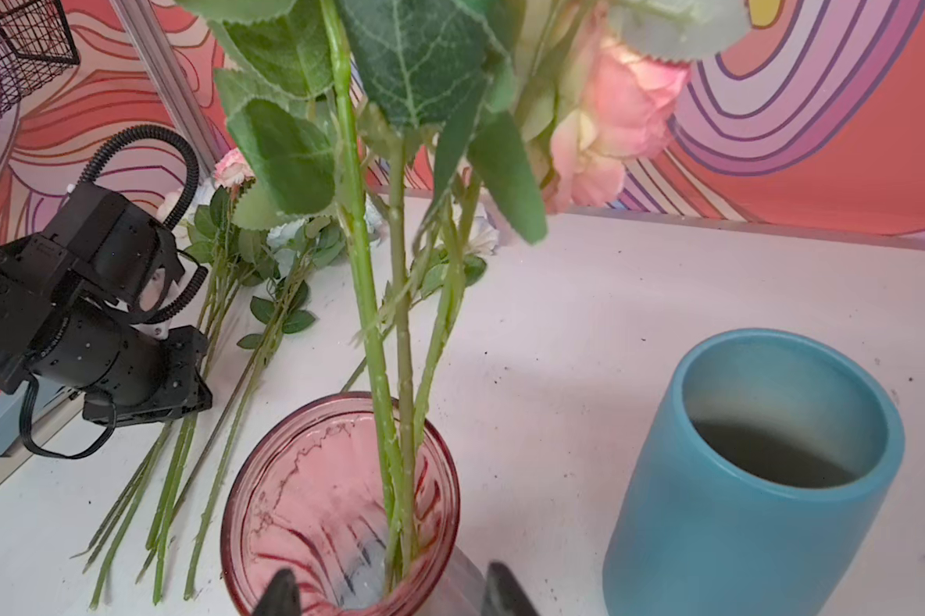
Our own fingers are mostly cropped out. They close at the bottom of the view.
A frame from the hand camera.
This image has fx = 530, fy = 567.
> Tell me the horizontal and vertical moves to align the end effector with the teal cup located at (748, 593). (Unit: cm)
14.9 centimetres right; 11.3 centimetres down
> How far forward of the tool tip is the vase located at (326, 434), along the tool axis (cm)?
13.8 centimetres
> In this picture, the vase located at (326, 434) is left of the gripper or right?
left
> Along the approach axis only, how far from the fingertips to the teal cup (cm)?
8.2 centimetres
